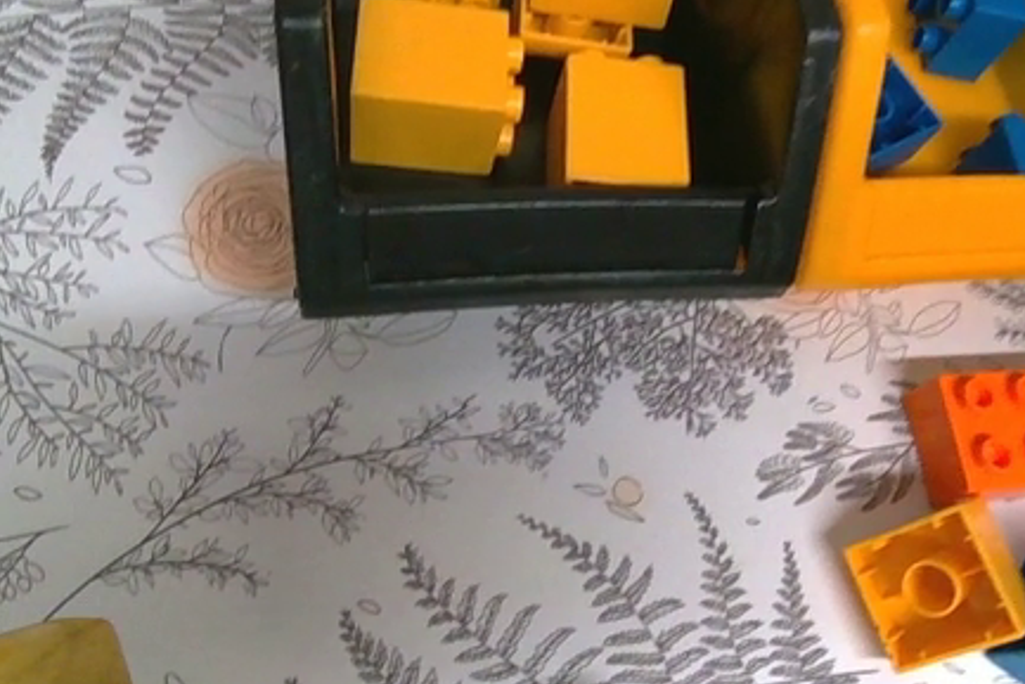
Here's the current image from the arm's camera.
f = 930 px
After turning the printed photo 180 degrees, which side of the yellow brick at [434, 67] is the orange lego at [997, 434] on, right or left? left
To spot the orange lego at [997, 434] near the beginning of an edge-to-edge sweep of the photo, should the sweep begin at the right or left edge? right
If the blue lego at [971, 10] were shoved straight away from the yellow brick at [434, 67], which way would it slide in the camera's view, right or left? right
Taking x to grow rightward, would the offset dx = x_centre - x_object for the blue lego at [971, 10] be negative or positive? negative
